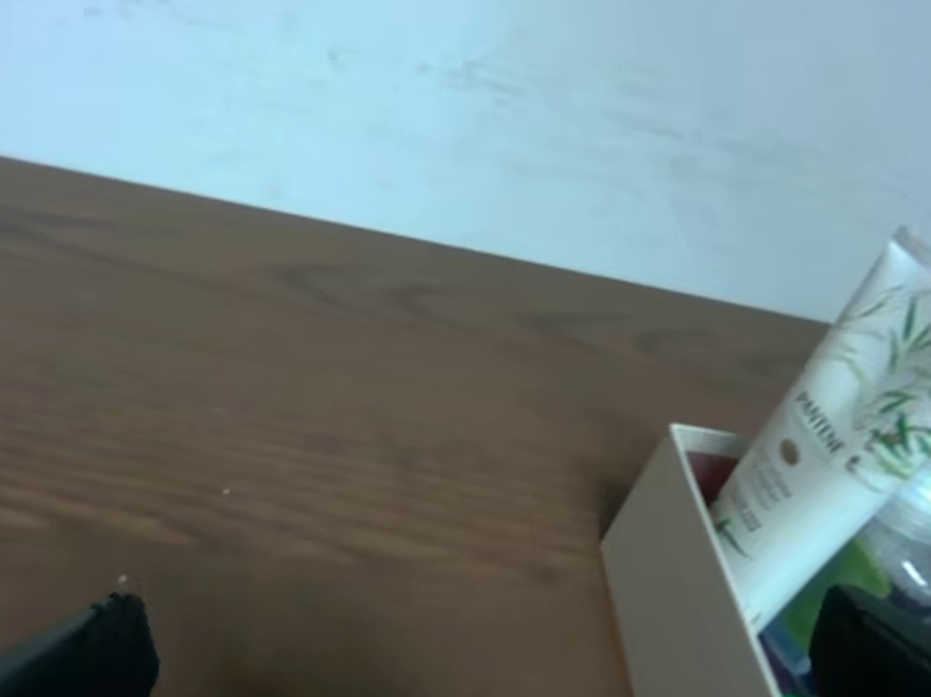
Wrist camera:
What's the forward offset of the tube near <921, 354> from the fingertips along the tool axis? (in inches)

around 5.6 in

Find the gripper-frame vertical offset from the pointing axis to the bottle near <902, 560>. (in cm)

11.5 cm down

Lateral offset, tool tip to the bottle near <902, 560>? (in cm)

17.5 cm to the right

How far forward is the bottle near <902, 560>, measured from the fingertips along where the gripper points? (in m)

around 0.147 m

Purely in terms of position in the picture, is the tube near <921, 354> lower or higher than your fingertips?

higher

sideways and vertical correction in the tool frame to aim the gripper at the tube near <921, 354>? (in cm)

15.4 cm to the right, 2.3 cm down

